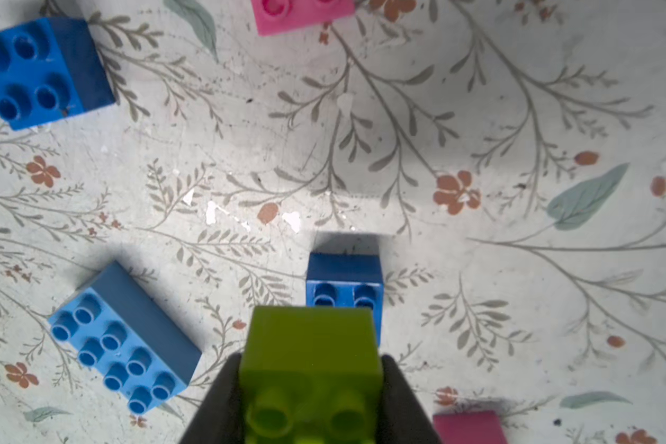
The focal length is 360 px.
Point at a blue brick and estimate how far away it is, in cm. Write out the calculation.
Position in the image: (131, 342)
Endpoints: (78, 291), (175, 395)
Span in the image = √((175 − 78)² + (395 − 291)²) = 142 px
True span ≈ 6.2 cm
Distance from the camera = focal length × true span / span in the image = 360 × 6.2 / 142 = 15.7 cm
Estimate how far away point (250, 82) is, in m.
0.139
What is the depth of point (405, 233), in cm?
15.5
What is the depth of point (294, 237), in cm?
15.9
